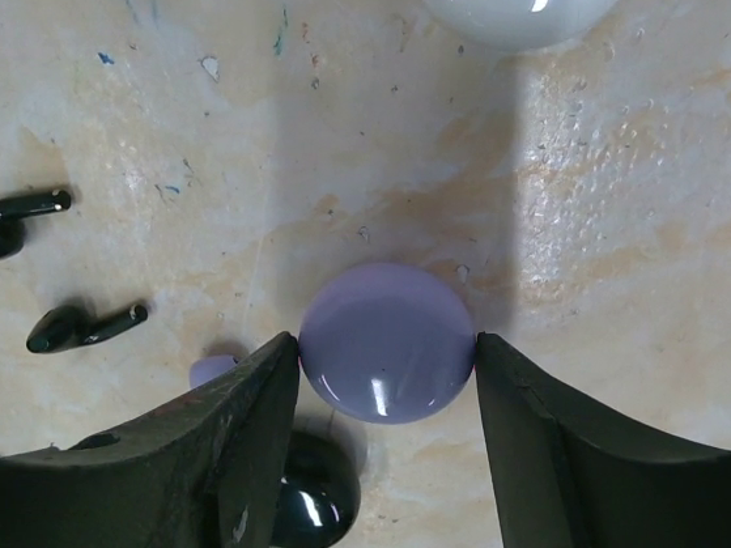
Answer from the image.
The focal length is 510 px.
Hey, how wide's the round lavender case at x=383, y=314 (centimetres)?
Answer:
5
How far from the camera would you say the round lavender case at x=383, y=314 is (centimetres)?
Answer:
13
